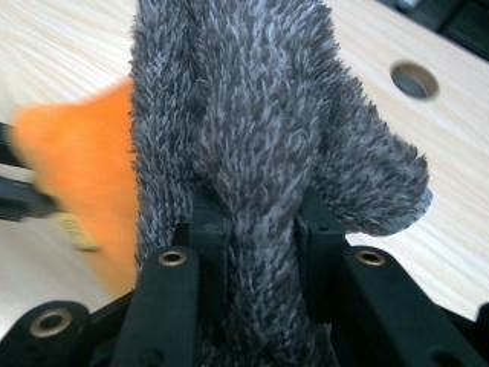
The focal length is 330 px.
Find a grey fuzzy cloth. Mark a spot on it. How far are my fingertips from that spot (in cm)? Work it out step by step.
Where the fingertips would meet: at (250, 202), depth ≈ 11.2 cm
Grey fuzzy cloth: at (257, 123), depth ≈ 7.9 cm
Ahead = object depth - fingertip depth = 7.9 - 11.2 = -3.3 cm
Right of the fingertips ≈ -0.1 cm
Down from the fingertips ≈ -2.1 cm
Total distance = sqrt(ahead^2 + right^2 + down^2) = sqrt((-3.3)^2 + (-0.1)^2 + (-2.1)^2) = 3.9 cm
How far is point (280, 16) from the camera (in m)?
0.082
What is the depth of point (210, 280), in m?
0.075
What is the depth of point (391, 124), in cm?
29.6
